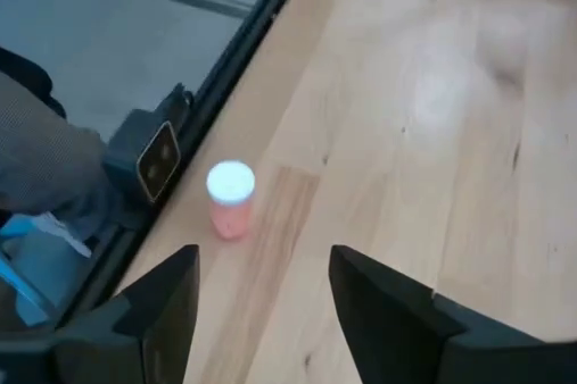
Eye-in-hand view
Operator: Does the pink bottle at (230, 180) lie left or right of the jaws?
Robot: Left
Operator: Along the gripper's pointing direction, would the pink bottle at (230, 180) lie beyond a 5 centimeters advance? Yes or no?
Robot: Yes
